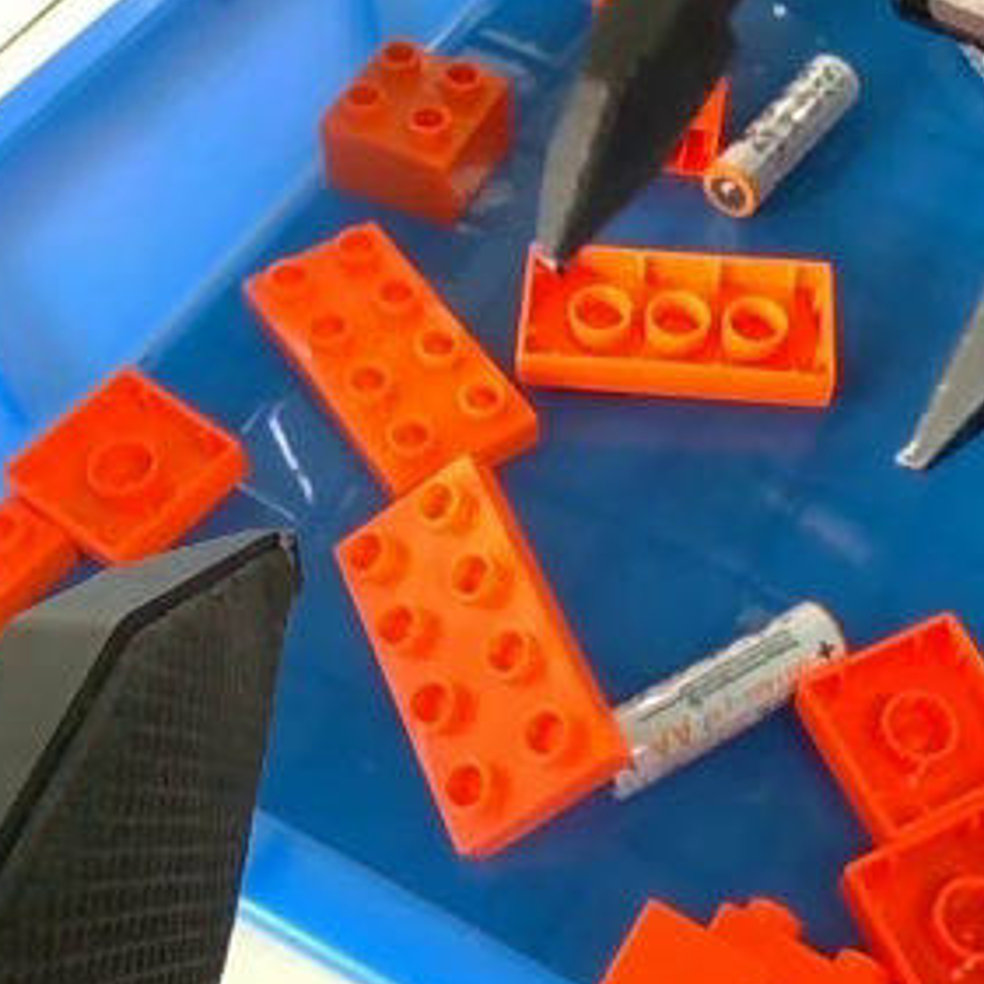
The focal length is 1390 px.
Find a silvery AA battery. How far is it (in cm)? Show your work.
Location: (705, 705)
Edge pixels: (632, 746), (837, 632)
Size in pixels = sqrt((837 - 632)^2 + (746 - 632)^2) = 235 px
Real size ≈ 3.8 cm
Distance = focal length * real size / size in pixels = 1390 * 3.8 / 235 = 22.5 cm
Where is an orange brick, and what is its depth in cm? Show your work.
Location: (495, 695)
Edge pixels: (395, 695), (558, 614)
Size in pixels = sqrt((558 - 395)^2 + (695 - 614)^2) = 182 px
Real size ≈ 2.9 cm
Distance = focal length * real size / size in pixels = 1390 * 2.9 / 182 = 22.1 cm
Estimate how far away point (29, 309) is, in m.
0.23
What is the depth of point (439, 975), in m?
0.15
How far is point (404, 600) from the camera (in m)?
0.22
